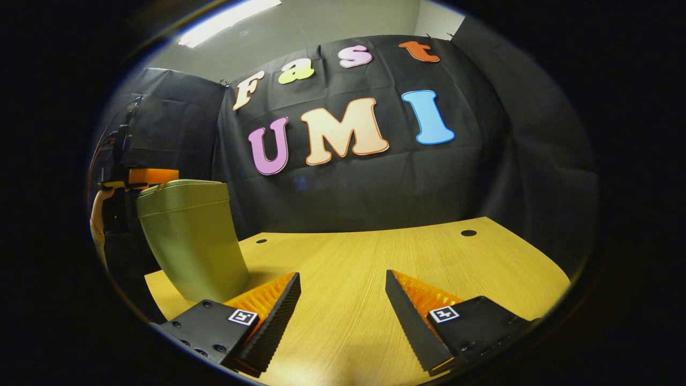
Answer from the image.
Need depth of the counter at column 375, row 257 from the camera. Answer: about 47.7cm
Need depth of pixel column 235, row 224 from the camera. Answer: about 93.6cm
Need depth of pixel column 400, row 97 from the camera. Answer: about 59.9cm
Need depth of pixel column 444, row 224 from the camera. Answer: about 62.1cm
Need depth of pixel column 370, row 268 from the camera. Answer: about 41.5cm
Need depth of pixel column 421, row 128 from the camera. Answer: about 59.0cm
